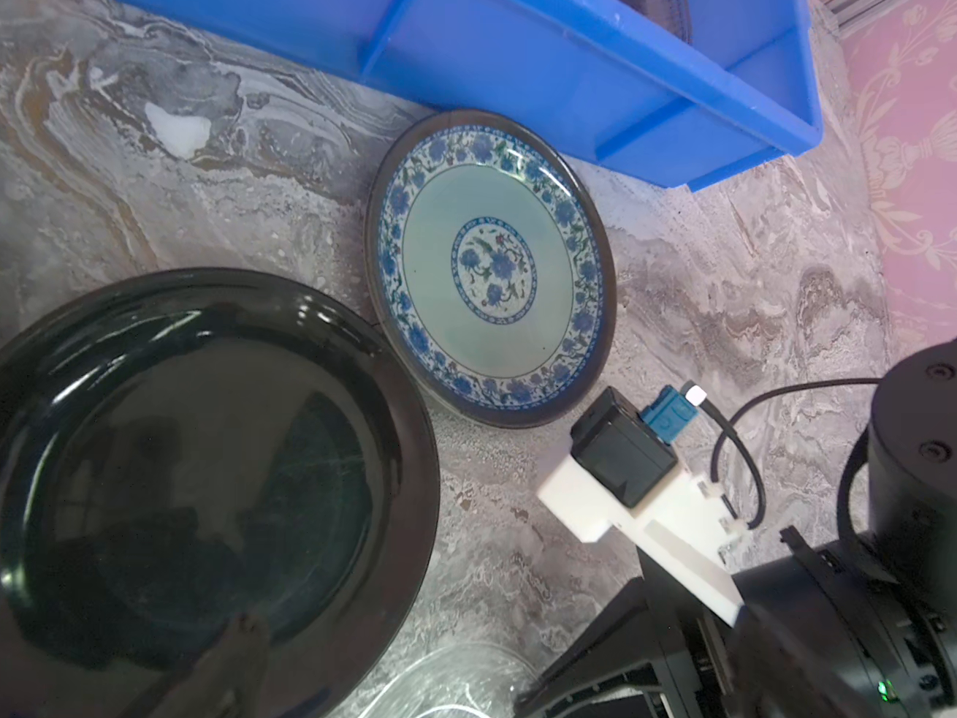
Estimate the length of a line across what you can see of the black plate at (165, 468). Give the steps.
Physical size ≈ 14.5 cm
Edge pixels: (9, 343), (325, 715)
Apparent size = √((325 - 9)² + (715 - 343)²) = 488 px
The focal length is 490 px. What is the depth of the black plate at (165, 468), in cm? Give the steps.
Depth = focal length × physical size / apparent size = 490 × 14.5 / 488 = 14.6 cm
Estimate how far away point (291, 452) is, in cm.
18.6
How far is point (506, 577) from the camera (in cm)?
24.1
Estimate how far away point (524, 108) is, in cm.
25.5
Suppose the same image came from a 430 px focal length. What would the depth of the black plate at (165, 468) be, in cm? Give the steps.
Depth = focal length × physical size / apparent size = 430 × 14.5 / 488 = 12.8 cm
